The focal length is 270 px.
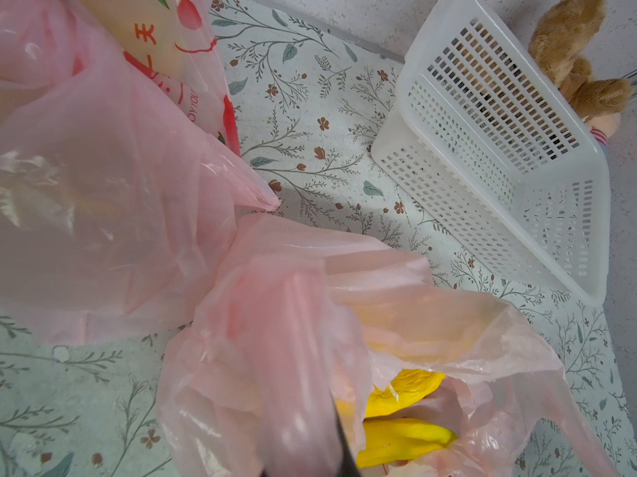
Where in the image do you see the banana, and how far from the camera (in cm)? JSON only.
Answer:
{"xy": [403, 444], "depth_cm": 24.9}

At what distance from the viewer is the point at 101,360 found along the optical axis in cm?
19.9

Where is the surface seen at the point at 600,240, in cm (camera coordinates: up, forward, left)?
(-0.2, 35.3, -36.8)

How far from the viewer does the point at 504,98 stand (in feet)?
1.347

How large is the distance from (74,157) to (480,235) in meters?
0.380

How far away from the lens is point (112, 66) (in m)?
0.127

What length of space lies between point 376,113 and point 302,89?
108mm

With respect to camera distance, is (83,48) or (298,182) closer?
(83,48)

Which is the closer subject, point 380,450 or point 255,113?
point 380,450

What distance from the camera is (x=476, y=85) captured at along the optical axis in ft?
1.339

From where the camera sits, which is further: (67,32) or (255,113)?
(255,113)

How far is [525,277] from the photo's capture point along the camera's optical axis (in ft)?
1.138

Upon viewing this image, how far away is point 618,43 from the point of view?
1.531 feet

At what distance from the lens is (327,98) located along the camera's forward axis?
13.27 inches

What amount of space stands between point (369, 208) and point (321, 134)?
0.102 metres

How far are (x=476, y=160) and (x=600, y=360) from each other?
0.390 m

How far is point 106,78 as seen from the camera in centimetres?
12.4

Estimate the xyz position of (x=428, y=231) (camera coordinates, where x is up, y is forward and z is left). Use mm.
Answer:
(8, 360, -147)
